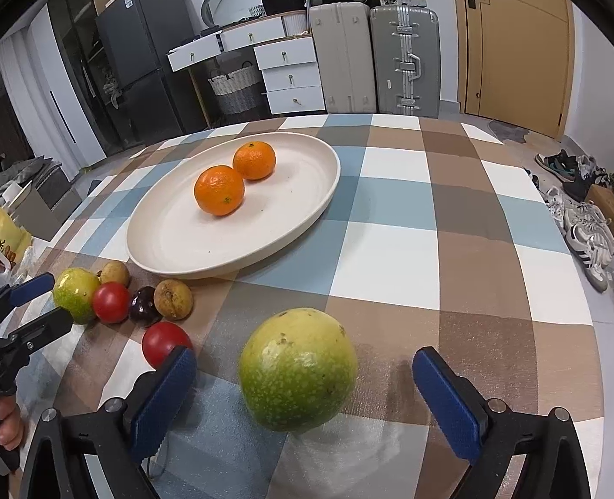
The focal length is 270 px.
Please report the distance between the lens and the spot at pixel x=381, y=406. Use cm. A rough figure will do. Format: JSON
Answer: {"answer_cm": 11}
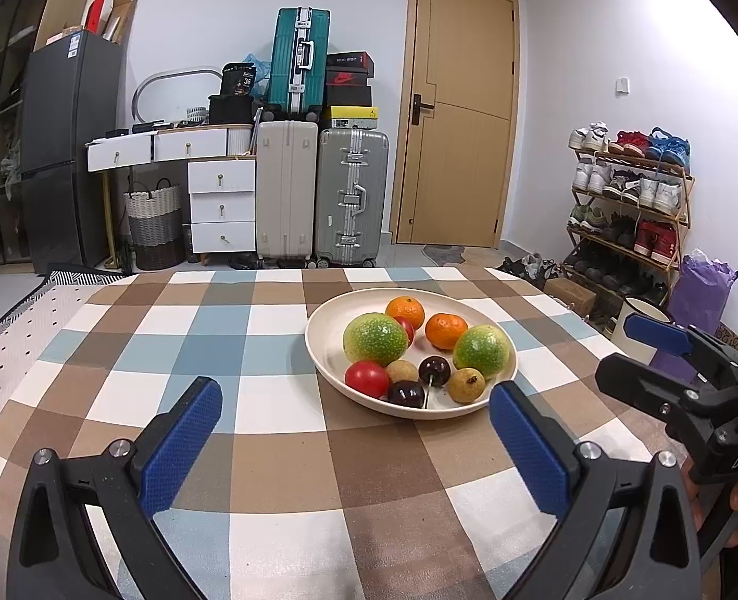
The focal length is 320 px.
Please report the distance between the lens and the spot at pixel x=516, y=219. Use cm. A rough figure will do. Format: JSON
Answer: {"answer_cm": 229}
